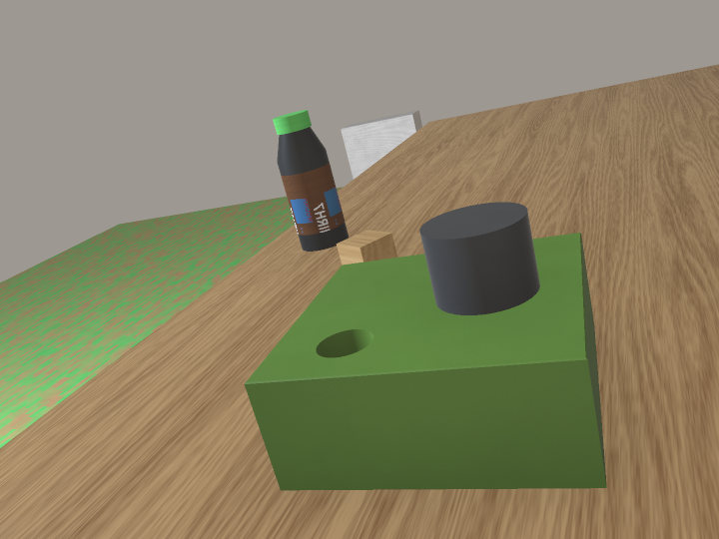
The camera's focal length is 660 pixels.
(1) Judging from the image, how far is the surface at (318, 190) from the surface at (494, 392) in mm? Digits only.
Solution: 356
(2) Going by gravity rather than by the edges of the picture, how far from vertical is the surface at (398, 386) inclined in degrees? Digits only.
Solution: 0
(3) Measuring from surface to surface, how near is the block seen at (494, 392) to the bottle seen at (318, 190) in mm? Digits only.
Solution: 209
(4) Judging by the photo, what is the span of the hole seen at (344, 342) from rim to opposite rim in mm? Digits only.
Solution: 23
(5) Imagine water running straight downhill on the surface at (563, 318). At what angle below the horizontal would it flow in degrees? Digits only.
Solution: 0
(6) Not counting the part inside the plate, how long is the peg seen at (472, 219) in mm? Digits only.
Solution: 31
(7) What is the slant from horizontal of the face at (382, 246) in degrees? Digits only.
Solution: 90
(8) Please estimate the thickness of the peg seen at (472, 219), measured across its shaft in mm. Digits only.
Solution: 42
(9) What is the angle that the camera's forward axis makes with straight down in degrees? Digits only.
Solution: 72
